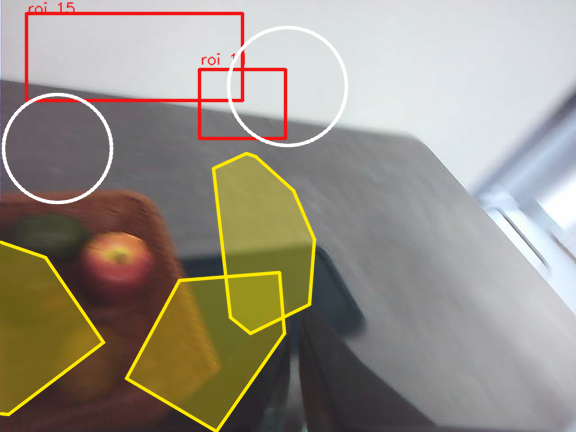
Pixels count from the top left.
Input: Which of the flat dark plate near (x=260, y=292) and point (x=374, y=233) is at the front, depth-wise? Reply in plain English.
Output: It looks like the flat dark plate near (x=260, y=292) is nearer.
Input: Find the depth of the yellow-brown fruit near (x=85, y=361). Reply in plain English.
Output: The depth is 35.4 centimetres.
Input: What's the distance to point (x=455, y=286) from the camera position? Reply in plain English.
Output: Its depth is about 79.2 centimetres.
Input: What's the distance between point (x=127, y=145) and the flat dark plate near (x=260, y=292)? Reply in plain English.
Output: That's roughly 32.1 centimetres.
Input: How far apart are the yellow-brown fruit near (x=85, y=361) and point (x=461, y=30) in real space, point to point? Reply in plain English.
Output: My estimate is 100.1 centimetres.
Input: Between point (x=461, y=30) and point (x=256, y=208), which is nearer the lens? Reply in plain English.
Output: Point (x=256, y=208) is nearer.
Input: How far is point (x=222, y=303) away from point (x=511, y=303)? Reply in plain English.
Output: Around 62.6 centimetres.
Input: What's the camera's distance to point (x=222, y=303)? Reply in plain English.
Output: Looks like 52.1 centimetres.
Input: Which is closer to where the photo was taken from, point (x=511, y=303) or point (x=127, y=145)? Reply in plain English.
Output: Point (x=127, y=145) is closer.
